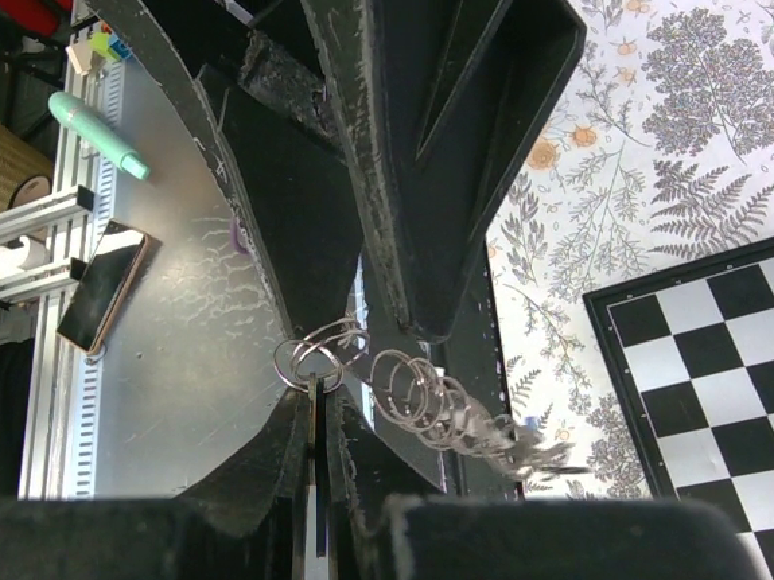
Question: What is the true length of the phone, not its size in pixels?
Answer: roughly 15.9 cm

